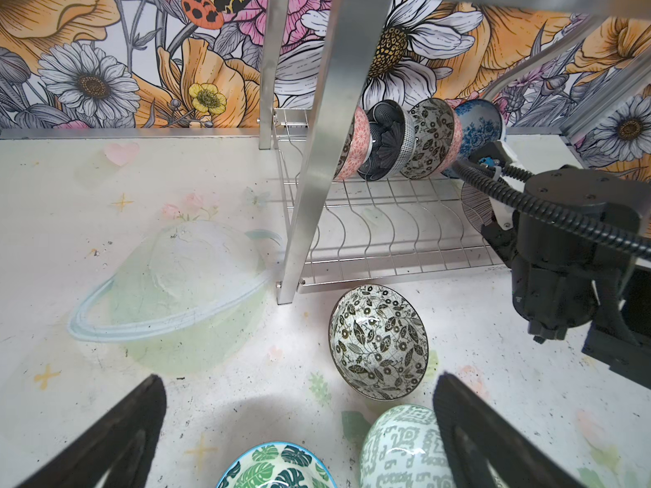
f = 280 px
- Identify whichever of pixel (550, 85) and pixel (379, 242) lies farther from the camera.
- My answer is pixel (550, 85).
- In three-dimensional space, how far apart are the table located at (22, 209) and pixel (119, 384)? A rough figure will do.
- I get 28 cm.
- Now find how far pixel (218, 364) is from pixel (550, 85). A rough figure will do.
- Looks like 79 cm.
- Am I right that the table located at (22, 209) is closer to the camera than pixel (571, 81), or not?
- yes
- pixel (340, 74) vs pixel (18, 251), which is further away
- Pixel (18, 251) is deeper.
